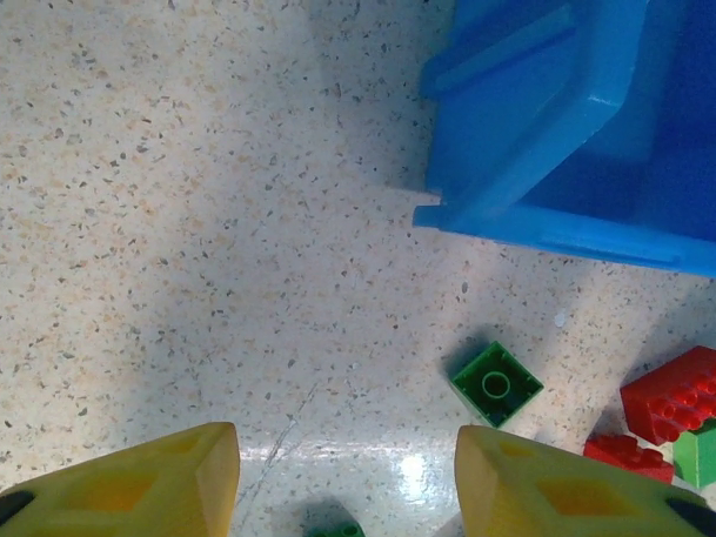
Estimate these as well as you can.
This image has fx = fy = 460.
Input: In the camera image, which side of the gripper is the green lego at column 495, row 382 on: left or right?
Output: Right
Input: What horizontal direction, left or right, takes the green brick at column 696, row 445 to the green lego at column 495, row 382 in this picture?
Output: Left
